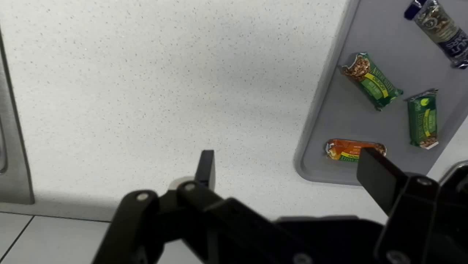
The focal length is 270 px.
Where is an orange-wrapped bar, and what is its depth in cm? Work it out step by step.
Position in the image: (343, 150)
Endpoints: (354, 162), (356, 140)
Size in pixels = sqrt((356 - 354)^2 + (162 - 140)^2) = 22 px
Actual size ≈ 4.5 cm
Distance from the camera = focal length * actual size / size in pixels = 270 * 4.5 / 22 = 55.2 cm
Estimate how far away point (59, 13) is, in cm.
40.4
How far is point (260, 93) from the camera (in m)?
0.490
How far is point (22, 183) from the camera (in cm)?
56.7
